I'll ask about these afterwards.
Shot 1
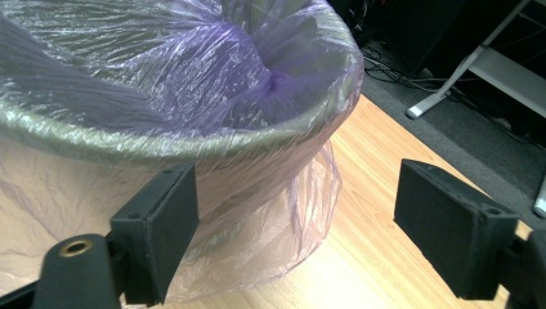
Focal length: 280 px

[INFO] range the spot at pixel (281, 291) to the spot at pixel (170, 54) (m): 0.23
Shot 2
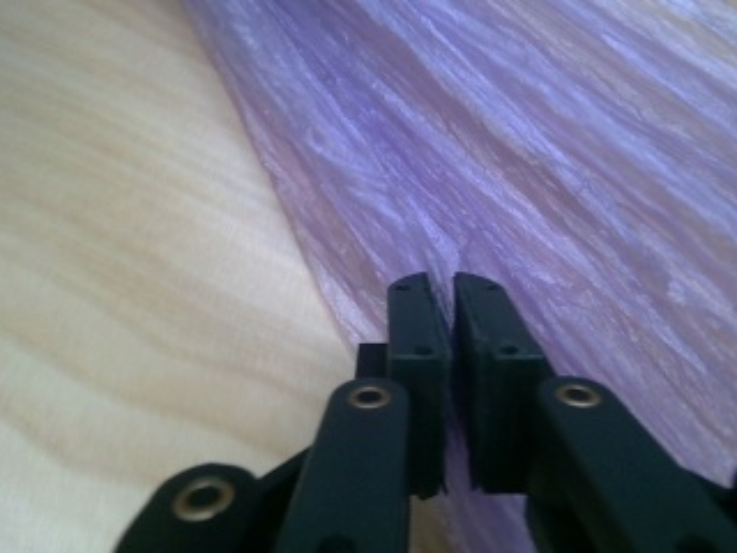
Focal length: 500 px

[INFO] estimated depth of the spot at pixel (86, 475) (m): 0.10
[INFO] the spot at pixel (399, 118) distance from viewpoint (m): 0.14
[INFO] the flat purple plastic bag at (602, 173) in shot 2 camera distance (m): 0.12
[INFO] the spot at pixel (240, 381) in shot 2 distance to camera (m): 0.11
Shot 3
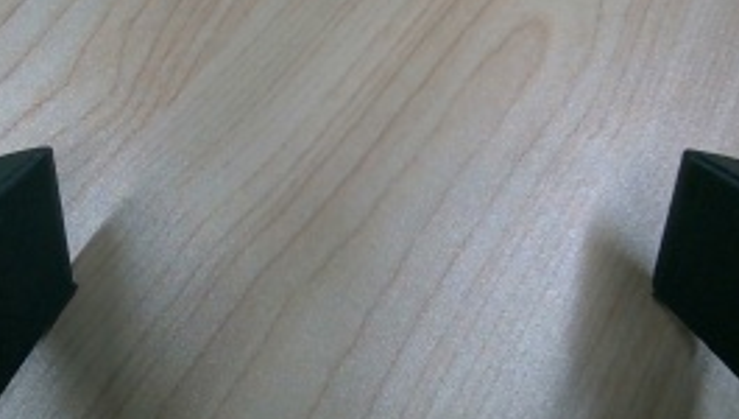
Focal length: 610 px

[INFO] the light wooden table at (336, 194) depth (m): 0.10
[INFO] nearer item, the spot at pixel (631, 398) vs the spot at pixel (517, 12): spot at pixel (631, 398)
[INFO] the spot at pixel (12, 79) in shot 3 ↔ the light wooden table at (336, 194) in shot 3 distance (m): 0.06
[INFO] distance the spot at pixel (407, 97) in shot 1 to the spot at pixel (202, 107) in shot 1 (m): 1.82
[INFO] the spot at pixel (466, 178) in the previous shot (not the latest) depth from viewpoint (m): 0.12
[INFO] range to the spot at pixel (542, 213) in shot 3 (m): 0.10
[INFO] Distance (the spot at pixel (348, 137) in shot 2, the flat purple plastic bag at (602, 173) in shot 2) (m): 0.07
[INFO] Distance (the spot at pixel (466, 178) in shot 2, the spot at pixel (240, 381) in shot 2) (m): 0.07
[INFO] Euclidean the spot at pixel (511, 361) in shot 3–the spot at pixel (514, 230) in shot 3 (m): 0.02
